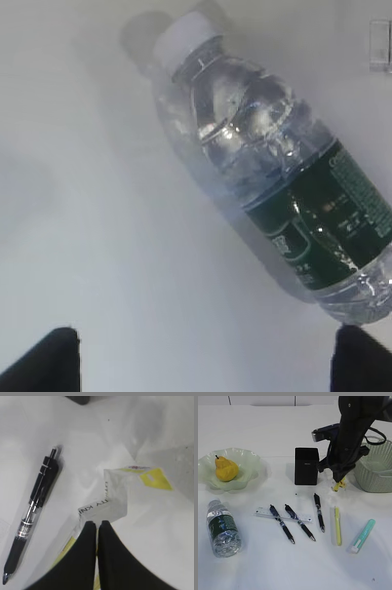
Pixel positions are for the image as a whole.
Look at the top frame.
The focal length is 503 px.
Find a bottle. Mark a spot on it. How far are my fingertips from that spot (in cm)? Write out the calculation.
Where the fingertips would meet: at (207, 362), depth: about 12.0 cm
Bottle: at (289, 195), depth: about 24.0 cm
Ahead = object depth - fingertip depth = 24.0 - 12.0 = 12.0 cm
Right of the fingertips: about 4.1 cm
Down from the fingertips: about -4.8 cm
Straight-line distance = sqrt(ahead^2 + right^2 + down^2) = sqrt(12.0^2 + 4.1^2 + (-4.8)^2) = 13.6 cm
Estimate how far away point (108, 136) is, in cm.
28.3
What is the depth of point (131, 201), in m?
0.285
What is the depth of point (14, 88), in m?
0.277
